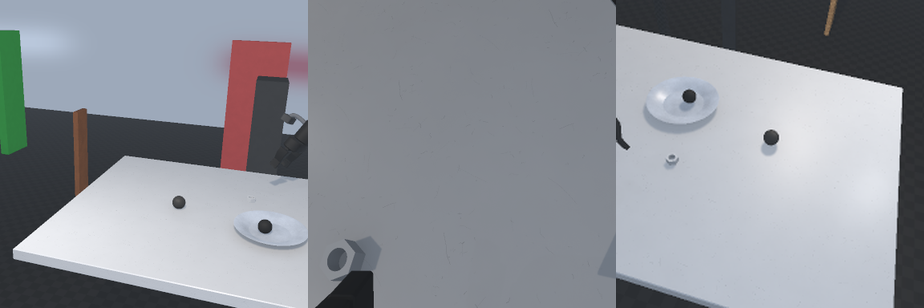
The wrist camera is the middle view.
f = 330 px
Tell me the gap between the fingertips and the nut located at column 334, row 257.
0.172 meters
